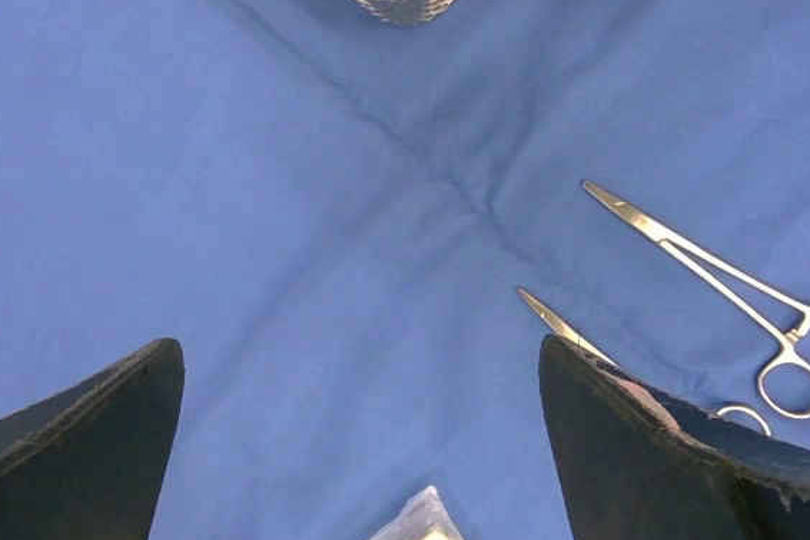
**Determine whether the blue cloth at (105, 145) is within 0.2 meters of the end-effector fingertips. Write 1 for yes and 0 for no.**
0

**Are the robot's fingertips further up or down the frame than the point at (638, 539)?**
up

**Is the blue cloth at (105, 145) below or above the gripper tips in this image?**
above

